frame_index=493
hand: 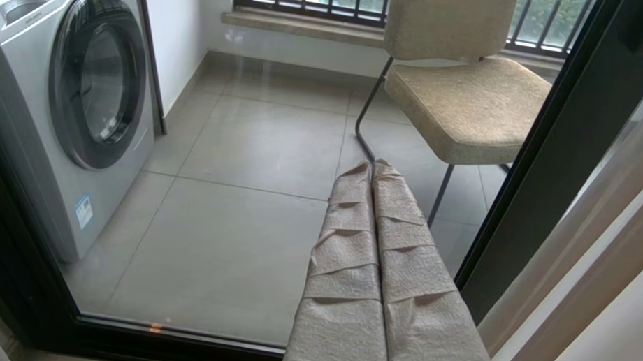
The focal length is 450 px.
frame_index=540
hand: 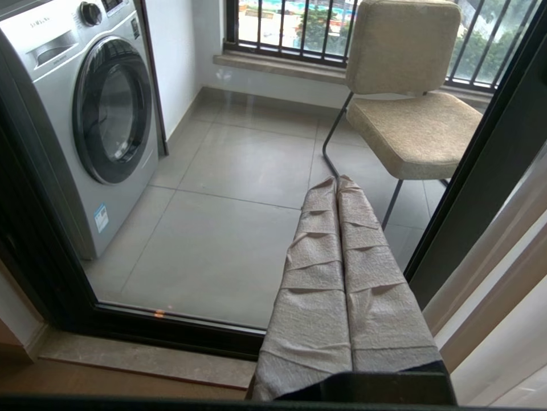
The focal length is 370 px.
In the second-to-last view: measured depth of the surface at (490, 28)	4.8 feet.
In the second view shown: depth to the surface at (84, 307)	3.4 feet.
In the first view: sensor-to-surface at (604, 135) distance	1.7 feet.
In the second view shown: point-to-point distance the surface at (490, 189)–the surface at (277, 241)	2.7 feet.
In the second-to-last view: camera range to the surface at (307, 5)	5.6 feet.
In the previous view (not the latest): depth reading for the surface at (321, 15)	5.6 feet.
